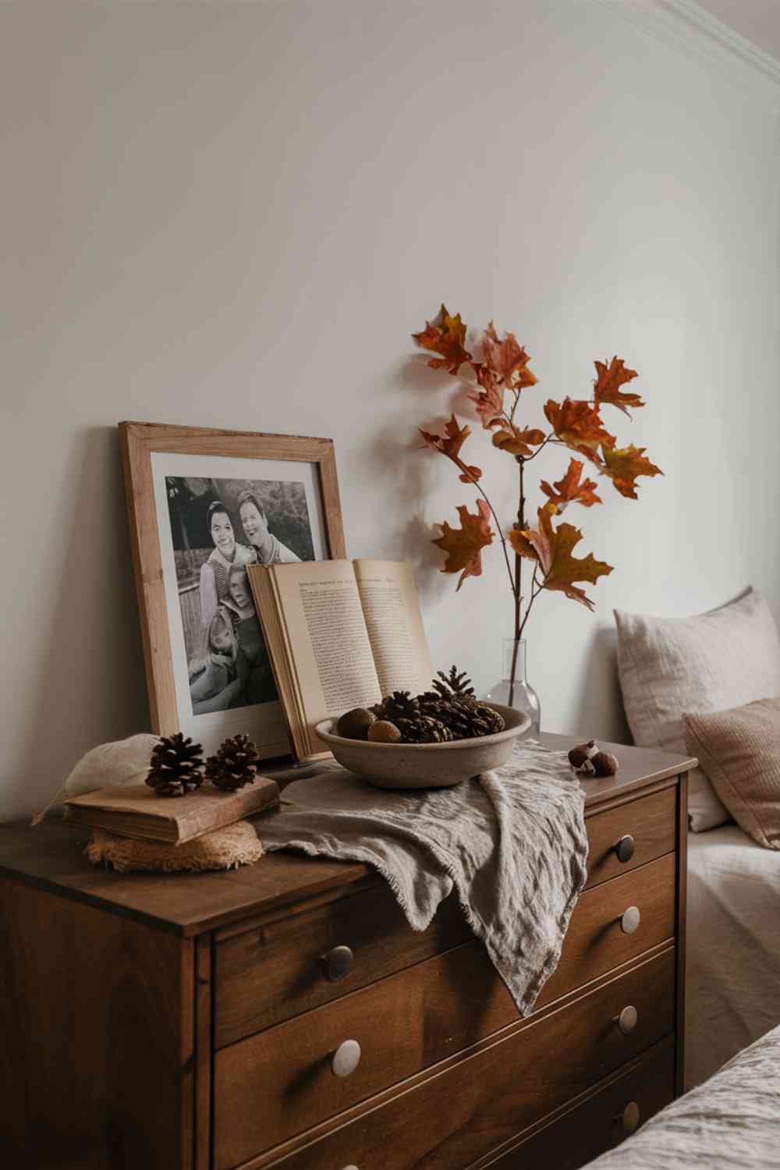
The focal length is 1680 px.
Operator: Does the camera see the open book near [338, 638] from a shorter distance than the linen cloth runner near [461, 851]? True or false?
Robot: false
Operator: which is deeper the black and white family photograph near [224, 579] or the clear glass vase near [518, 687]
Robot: the clear glass vase
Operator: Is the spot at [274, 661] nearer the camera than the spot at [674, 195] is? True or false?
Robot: true
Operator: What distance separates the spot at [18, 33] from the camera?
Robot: 1.8 metres
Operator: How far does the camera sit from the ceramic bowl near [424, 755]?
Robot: 1.8 metres
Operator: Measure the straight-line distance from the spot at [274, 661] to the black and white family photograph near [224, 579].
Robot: 0.1 metres
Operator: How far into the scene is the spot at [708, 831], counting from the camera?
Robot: 2.4 metres
